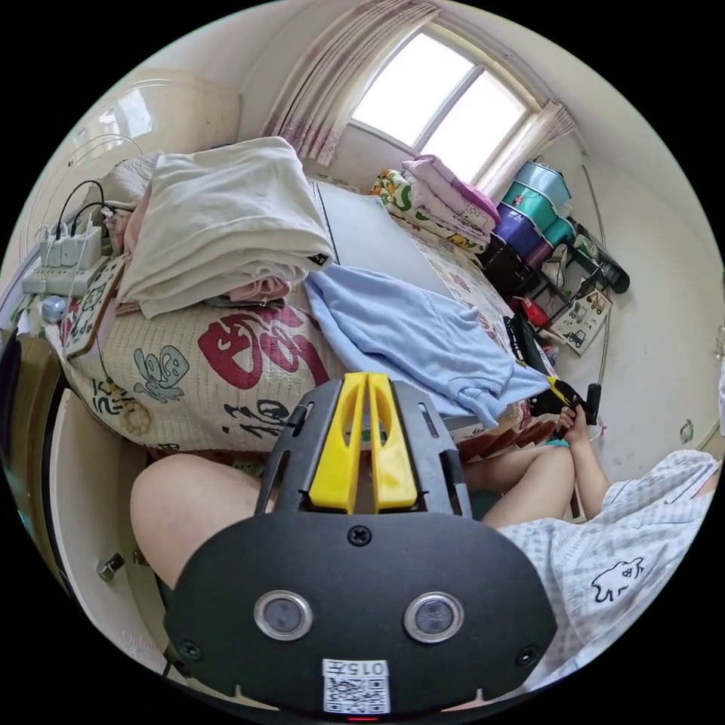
Which one is deeper in the image, the spot at (x=329, y=353) or the bed at (x=226, y=370)?
The spot at (x=329, y=353)
When you look at this photo, can you tell me which of the two, the spot at (x=236, y=350) or the spot at (x=471, y=433), is positioned farther away from the camera that took it?
The spot at (x=471, y=433)
Report the point-to-point distance between the bed at (x=226, y=370) and the spot at (x=329, y=353). Measure in mm. No need to be exact.
Around 156mm
If I'm looking through this camera, how far away is the spot at (x=293, y=263) (mm)? No need to be exact.
Around 242mm
How far back from the lens is the spot at (x=353, y=202) (mm)? No need to be exact.
Around 1025mm
Tell which is farther away: the spot at (x=470, y=226) or the spot at (x=532, y=257).
The spot at (x=532, y=257)
